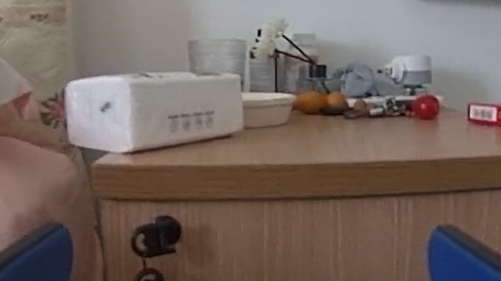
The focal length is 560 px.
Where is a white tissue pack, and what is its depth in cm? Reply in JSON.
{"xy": [113, 113], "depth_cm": 43.0}
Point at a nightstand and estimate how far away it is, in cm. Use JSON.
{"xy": [297, 273], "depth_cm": 40.0}
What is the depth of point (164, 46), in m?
0.84
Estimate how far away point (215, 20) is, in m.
0.84
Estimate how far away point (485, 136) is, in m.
0.49
